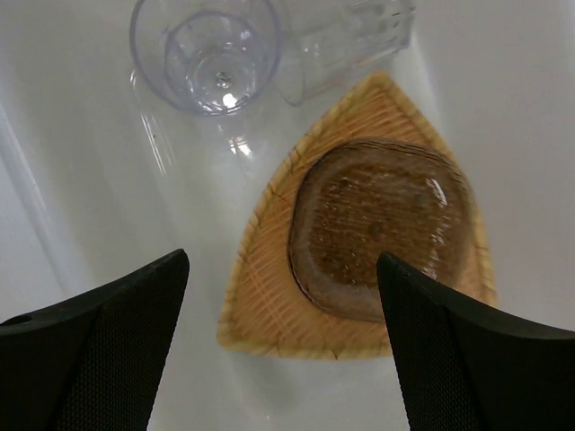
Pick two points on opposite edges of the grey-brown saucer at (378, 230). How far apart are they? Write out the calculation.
Actual span ≈ 13.8 cm
Edges: (365, 320), (397, 142)
Span in pixels = √((397 - 365)² + (320 - 142)²) = 181 px
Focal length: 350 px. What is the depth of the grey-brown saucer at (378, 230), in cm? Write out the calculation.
Depth = focal length × actual span / span in pixels = 350 × 13.8 / 181 = 26.7 cm
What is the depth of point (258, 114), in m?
0.283
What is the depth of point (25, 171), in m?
0.274
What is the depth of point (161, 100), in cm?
27.7
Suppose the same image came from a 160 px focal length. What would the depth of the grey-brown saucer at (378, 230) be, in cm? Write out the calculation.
Depth = focal length × actual span / span in pixels = 160 × 13.8 / 181 = 12.2 cm
